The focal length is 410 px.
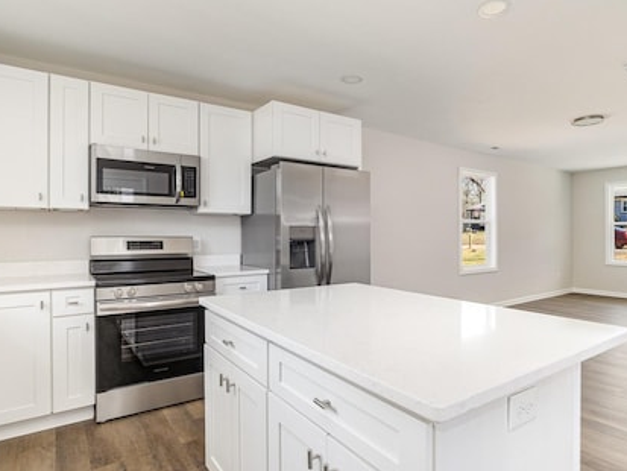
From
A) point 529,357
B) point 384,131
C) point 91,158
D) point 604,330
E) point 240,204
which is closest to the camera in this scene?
point 529,357

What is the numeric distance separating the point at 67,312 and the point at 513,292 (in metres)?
6.34

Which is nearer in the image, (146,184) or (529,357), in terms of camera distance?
(529,357)

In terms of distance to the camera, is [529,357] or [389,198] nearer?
[529,357]

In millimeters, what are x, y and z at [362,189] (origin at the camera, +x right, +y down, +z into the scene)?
(462, -428, 3672)

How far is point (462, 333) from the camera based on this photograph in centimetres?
133

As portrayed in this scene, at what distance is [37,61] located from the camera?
3.06m

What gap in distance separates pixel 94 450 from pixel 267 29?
269 centimetres

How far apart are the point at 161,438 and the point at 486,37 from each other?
3.21 metres

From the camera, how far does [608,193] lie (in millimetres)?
7207

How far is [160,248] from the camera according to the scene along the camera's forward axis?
3338mm

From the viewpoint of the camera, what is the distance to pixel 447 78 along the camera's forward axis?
10.3 ft

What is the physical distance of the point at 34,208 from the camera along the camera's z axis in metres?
2.93

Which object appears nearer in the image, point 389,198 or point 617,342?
point 617,342

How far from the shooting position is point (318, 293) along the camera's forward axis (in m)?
2.16

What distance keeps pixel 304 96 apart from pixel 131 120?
145cm

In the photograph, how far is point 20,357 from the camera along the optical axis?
264cm

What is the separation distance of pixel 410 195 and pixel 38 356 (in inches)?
162

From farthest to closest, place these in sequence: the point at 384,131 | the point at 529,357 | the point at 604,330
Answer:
the point at 384,131 > the point at 604,330 > the point at 529,357

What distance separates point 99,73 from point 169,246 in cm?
145

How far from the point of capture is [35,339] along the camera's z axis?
2663 mm

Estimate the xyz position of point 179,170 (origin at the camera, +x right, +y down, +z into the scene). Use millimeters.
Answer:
(-1016, -505, 3213)

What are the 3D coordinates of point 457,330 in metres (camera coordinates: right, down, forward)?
(0.50, 0.32, 1.37)
